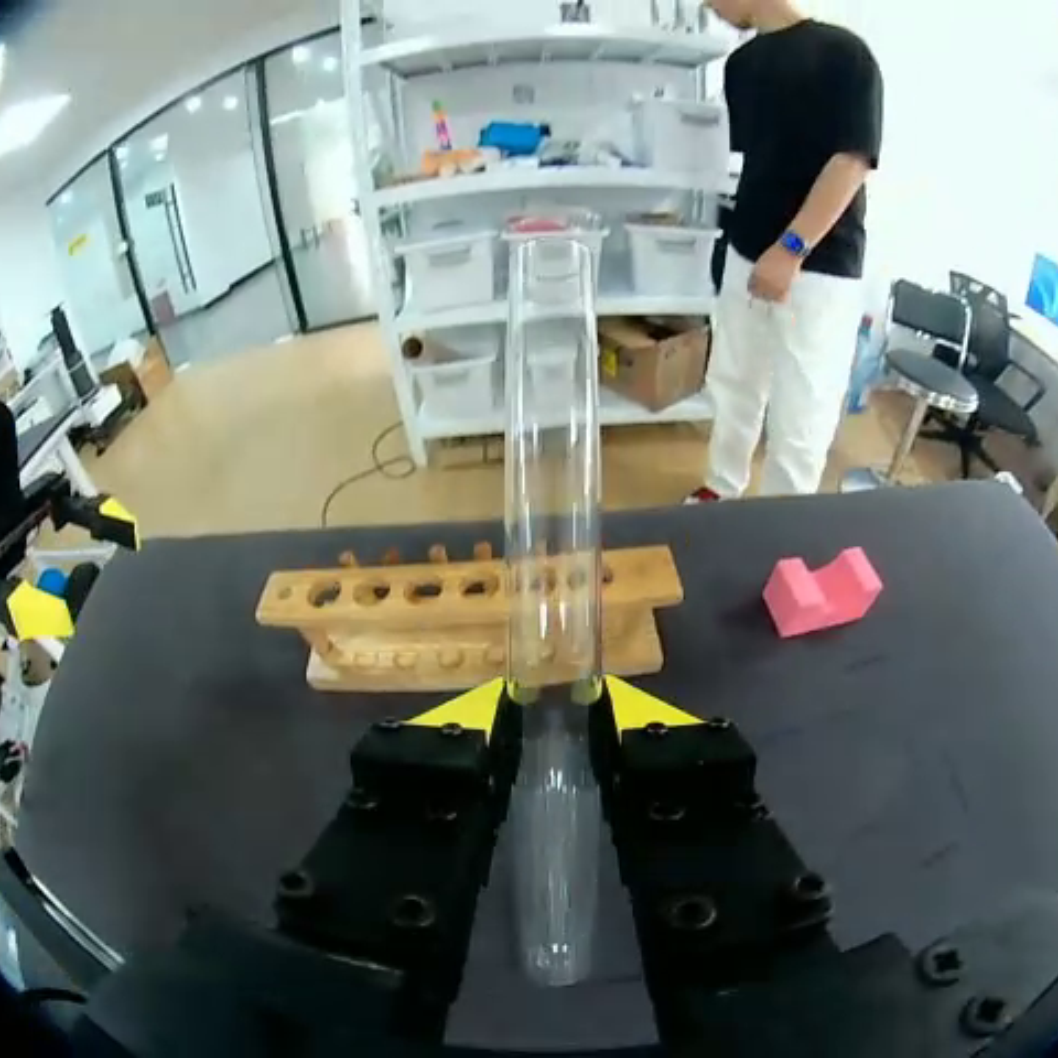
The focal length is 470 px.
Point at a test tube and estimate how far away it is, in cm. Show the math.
Position in the image: (549, 358)
Endpoints: (510, 611), (600, 611)
Apparent span = 600 − 510 = 90 px
Physical span ≈ 1.9 cm
Distance from the camera = focal length × physical span ÷ apparent span = 470 × 1.9 ÷ 90 = 9.9 cm
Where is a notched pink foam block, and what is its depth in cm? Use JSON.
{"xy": [829, 596], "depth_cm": 30.5}
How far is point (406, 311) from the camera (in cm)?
131.5
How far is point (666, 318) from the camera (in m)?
1.563
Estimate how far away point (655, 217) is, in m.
1.356
